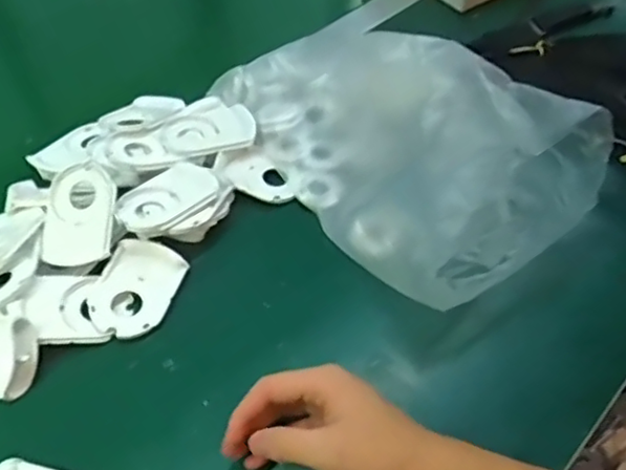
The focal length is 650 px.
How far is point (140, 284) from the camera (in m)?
0.500
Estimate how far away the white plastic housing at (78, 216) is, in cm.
52.0
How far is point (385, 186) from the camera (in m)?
0.531
